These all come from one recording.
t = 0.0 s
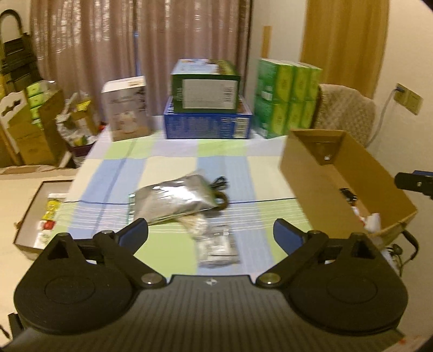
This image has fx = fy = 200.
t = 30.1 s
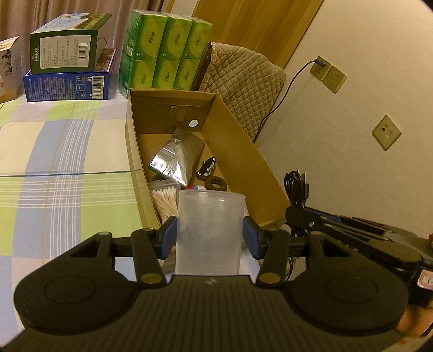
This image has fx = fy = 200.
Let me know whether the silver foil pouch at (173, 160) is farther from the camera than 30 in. nope
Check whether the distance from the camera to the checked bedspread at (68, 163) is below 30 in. yep
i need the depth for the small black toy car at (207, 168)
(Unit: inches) around 17.7 in
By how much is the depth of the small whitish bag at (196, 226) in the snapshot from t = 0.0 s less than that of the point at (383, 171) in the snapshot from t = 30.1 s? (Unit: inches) 4.4 in
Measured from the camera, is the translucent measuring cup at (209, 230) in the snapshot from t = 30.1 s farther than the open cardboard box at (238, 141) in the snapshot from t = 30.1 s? nope
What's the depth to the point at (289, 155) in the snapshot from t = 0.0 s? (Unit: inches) around 19.4 in
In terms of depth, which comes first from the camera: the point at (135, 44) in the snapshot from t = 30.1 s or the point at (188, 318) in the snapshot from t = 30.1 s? the point at (188, 318) in the snapshot from t = 30.1 s
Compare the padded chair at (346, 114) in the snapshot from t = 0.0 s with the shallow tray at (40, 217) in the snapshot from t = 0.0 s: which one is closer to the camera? the shallow tray
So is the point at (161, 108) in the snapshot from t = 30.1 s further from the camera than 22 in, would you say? nope
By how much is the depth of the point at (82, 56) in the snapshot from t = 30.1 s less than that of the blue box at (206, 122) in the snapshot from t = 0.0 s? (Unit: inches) 9.3 in
